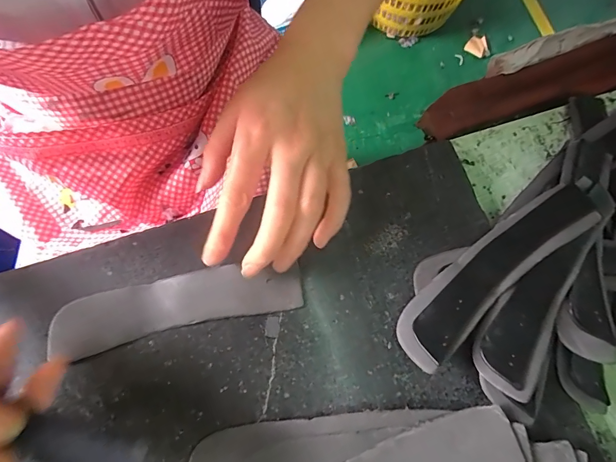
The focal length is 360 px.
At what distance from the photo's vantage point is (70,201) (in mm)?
409

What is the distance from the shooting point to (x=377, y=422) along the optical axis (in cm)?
21.7

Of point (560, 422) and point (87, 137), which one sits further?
point (87, 137)

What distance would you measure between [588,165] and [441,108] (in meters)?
0.127

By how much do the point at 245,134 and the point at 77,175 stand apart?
0.239 m

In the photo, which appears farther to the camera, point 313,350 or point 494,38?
point 494,38

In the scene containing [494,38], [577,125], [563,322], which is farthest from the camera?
[494,38]

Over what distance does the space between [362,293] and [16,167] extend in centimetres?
42.4

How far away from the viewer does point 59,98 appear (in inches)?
12.24

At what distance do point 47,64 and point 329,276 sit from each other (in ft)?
0.718

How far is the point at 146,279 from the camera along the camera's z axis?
25.1 centimetres

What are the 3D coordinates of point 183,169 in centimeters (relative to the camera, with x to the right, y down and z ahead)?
(-13.1, -6.5, 37.5)

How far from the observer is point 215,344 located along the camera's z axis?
240mm

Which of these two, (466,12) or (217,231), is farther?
(466,12)

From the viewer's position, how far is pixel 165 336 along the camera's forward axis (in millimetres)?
241

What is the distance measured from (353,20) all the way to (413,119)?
3.218ft

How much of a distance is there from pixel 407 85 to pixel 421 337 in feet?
3.807

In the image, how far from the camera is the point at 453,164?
0.280 meters

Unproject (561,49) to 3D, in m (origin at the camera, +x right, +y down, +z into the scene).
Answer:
(0.253, -0.182, 0.357)

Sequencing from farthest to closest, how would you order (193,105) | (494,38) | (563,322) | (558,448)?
(494,38) → (193,105) → (563,322) → (558,448)

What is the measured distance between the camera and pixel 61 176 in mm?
357

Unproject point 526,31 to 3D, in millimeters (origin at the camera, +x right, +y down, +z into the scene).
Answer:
(747, -682, 1222)

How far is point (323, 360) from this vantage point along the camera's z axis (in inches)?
9.40
